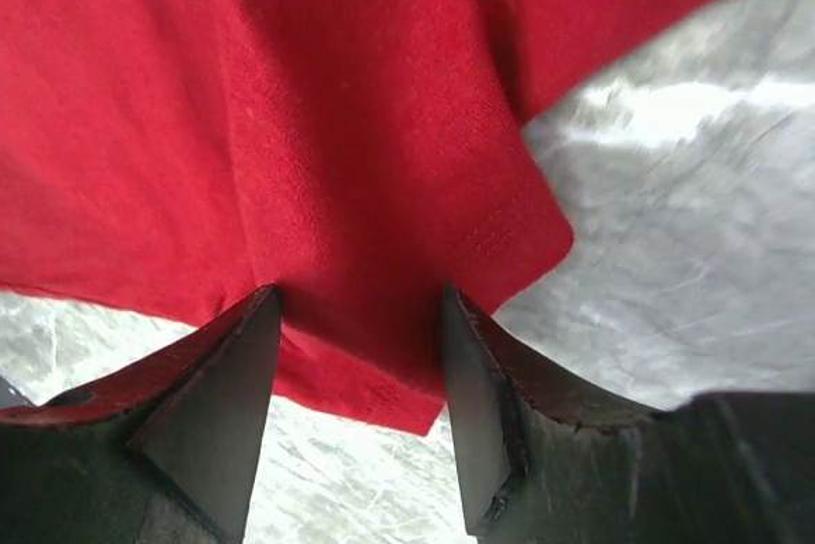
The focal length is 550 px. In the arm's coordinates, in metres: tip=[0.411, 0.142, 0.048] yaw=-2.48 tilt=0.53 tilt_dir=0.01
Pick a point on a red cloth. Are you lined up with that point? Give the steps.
Red cloth: pixel (191, 103)
Spot straight below the gripper: (362, 293)
Gap right in the image ~ -0.072 m
Gap up in the image ~ 0.037 m
Image right, in the arm's axes = (cos(yaw), sin(yaw)) = (cos(-2.48), sin(-2.48)) = (-0.789, -0.614)
Image up, in the arm's axes = (-sin(yaw), cos(yaw)) = (0.614, -0.789)
Move = gap right * image right + gap up * image up = -0.072 * (-0.789, -0.614) + 0.037 * (0.614, -0.789) = (0.080, 0.015) m
Goal = tip + move = (0.411, 0.142) + (0.080, 0.015) = (0.491, 0.157) m
Length of the move = sqrt(0.080**2 + 0.015**2) = 0.081 m
Lined up (within 0.02 m)? 0.081 >= 0.02, so no
